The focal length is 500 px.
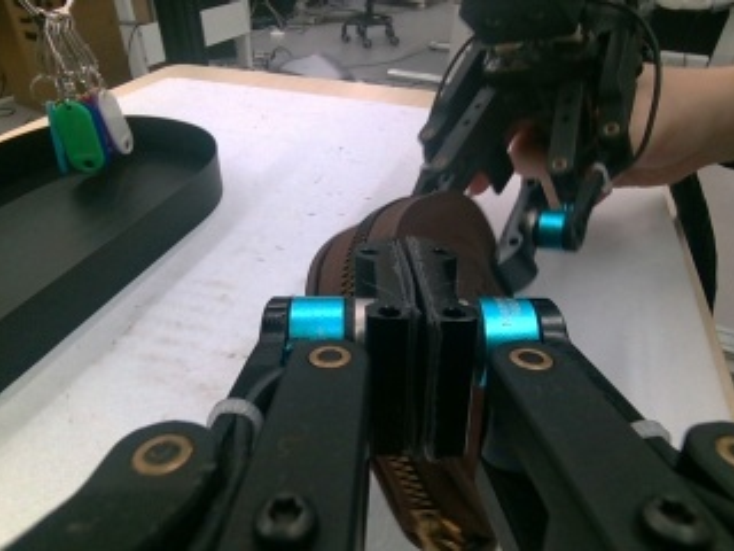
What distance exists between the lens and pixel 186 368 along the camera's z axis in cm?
21.6

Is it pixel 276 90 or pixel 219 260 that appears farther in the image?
pixel 276 90

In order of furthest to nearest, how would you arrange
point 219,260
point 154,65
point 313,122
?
point 154,65, point 313,122, point 219,260

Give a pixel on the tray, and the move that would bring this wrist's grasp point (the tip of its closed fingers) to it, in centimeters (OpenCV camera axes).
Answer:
(10,276), offset (-20.1, -0.7, 15.0)

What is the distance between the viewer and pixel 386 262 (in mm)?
106

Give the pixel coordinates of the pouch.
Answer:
(434, 235)

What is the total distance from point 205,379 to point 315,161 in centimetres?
22.2

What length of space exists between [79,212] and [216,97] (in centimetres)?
23.8

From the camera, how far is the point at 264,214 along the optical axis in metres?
0.321

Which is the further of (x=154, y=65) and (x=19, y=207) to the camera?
(x=154, y=65)

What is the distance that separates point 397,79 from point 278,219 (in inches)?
101.55

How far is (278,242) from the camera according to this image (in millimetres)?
297

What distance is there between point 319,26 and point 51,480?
152.71 inches

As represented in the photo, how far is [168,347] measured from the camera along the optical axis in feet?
0.741

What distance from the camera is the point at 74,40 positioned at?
31.2cm

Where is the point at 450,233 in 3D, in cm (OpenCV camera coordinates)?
(2.8, -1.4, 17.0)

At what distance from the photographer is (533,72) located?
0.693 ft

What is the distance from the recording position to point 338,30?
11.527 feet

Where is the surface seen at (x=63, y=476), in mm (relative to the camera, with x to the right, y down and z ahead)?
(-109, 72, 175)
